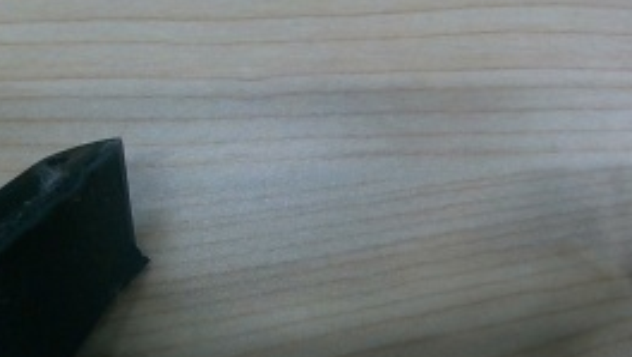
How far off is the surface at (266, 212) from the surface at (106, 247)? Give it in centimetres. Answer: 3.4
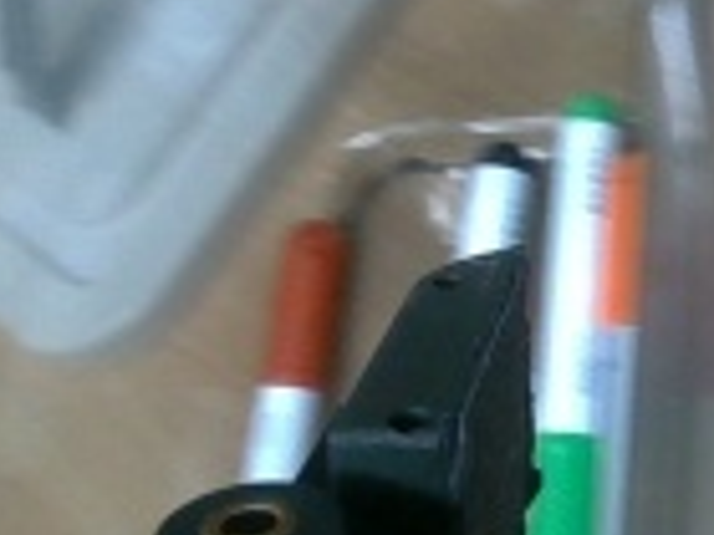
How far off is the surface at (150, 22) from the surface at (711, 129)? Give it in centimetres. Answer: 27.1
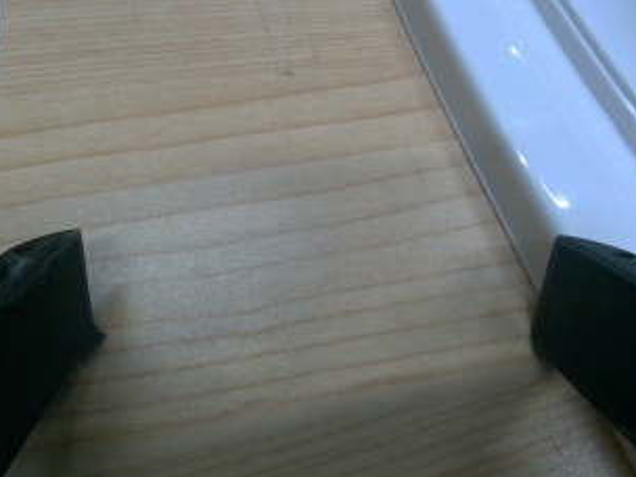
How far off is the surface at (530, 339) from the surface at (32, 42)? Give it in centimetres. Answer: 15.5
